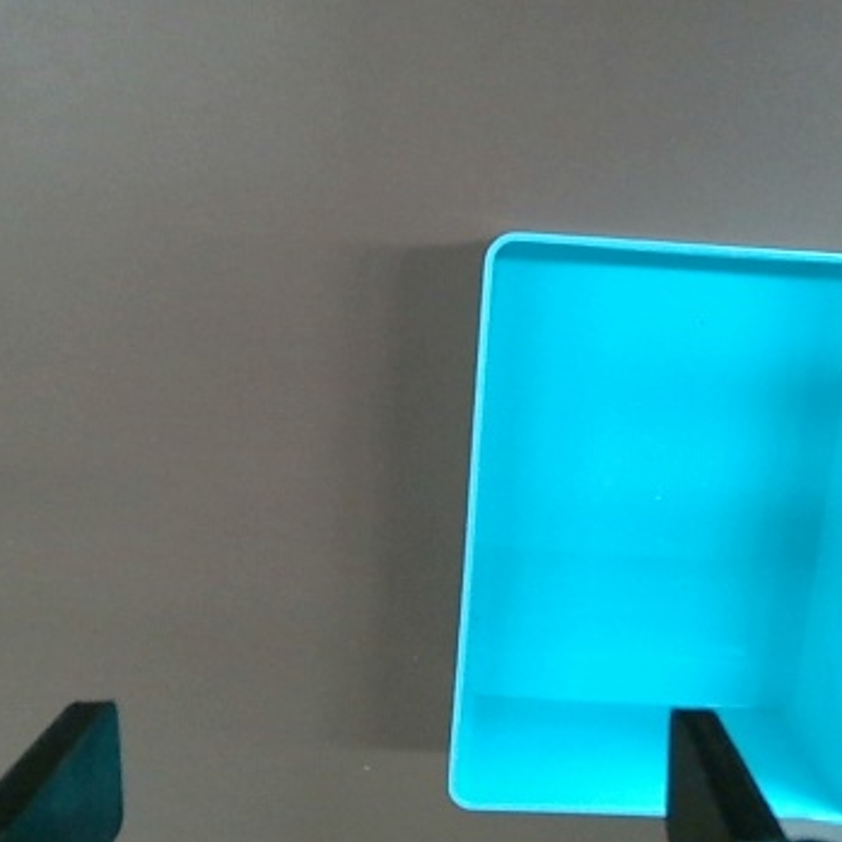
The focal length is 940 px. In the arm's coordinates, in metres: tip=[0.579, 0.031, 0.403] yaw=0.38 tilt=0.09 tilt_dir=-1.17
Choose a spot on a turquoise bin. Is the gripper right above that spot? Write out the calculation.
Turquoise bin: pixel (712, 421)
Where the gripper would land: (438, 349)
Offset right in the image ≈ 0.168 m
Offset up in the image ≈ -0.047 m
Image right, in the arm's axes = (cos(yaw), sin(yaw)) = (cos(0.38), sin(0.38)) = (0.929, 0.371)
Image up, in the arm's axes = (-sin(yaw), cos(yaw)) = (-0.371, 0.929)
Move = offset right × image right + offset up × image up = 0.168 × (0.929, 0.371) + (-0.047) × (-0.371, 0.929) = (0.174, 0.019) m
Target = tip + move = (0.579, 0.031) + (0.174, 0.019) = (0.753, 0.050) m
Distance to move = √(0.174² + 0.019²) = 0.175 m
Lined up (within 0.02 m)? 0.175 ≥ 0.02, so no
